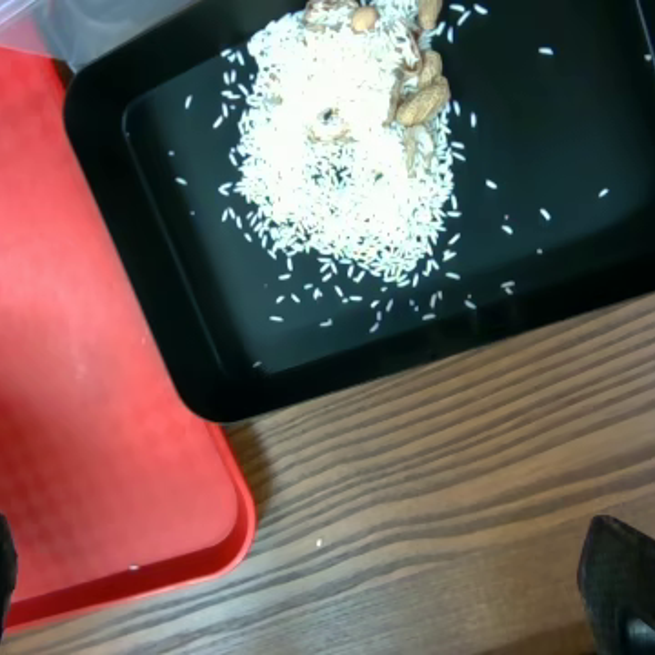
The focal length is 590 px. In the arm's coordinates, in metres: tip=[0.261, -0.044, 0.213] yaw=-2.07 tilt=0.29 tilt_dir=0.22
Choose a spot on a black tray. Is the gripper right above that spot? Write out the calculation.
Black tray: at (615, 115)
Spot straight below the gripper: (382, 306)
Error right in the picture ≈ 0.101 m
Error up in the picture ≈ 0.092 m
Picture right, in the arm's axes = (cos(yaw), sin(yaw)) = (cos(-2.07), sin(-2.07)) = (-0.479, -0.878)
Picture up, in the arm's axes = (-sin(yaw), cos(yaw)) = (0.878, -0.479)
Move = error right × picture right + error up × picture up = 0.101 × (-0.479, -0.878) + 0.092 × (0.878, -0.479) = (0.032, -0.133) m
Goal = tip + move = (0.261, -0.044) + (0.032, -0.133) = (0.293, -0.177) m
Length of the move = √(0.032² + (-0.133)²) = 0.137 m
Lined up (within 0.02 m)? 0.137 ≥ 0.02, so no
